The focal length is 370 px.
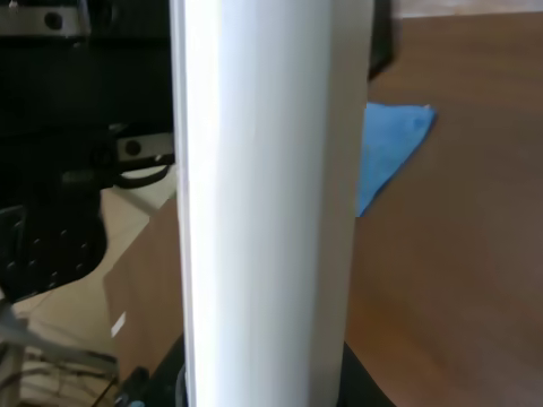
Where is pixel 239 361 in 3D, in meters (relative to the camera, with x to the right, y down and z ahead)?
(-0.005, 0.026, 0.061)

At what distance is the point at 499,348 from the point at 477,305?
0.040 meters

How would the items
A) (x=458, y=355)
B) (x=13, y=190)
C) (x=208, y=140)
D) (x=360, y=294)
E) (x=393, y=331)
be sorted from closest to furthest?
1. (x=208, y=140)
2. (x=13, y=190)
3. (x=458, y=355)
4. (x=393, y=331)
5. (x=360, y=294)

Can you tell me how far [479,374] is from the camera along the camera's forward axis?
315 millimetres

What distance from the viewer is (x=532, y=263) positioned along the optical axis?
336 millimetres

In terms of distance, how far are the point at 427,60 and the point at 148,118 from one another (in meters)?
0.548

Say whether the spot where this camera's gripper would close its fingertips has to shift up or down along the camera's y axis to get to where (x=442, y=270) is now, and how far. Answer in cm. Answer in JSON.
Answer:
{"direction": "down", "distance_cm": 3.7}

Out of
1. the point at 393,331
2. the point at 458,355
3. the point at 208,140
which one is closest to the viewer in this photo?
the point at 208,140

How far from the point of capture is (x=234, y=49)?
2.01 inches

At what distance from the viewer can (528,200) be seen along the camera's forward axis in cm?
36.6

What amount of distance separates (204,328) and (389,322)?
1.188 ft

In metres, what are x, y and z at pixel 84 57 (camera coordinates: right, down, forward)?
(-0.061, -0.048, 0.118)

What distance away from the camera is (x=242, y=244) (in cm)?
5.7

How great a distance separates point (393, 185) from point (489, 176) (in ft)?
0.354

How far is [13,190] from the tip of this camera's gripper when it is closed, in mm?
88

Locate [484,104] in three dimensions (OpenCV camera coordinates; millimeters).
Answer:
(259, -120, 460)

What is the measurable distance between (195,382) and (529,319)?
343 millimetres

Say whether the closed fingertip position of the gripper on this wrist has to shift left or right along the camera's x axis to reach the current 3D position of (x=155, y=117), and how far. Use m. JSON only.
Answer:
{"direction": "left", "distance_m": 0.039}

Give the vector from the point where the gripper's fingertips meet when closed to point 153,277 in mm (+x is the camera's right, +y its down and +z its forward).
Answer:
(-233, 117, 631)

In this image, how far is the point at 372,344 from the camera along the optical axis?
383 millimetres

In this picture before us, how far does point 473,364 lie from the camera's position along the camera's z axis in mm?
321

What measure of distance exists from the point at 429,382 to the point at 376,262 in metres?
0.137

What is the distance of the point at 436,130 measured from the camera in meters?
0.484

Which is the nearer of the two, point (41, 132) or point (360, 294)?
point (41, 132)

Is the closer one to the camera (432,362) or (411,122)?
(432,362)

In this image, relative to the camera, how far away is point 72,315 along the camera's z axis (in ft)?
4.659

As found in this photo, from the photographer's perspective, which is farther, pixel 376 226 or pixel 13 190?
pixel 376 226
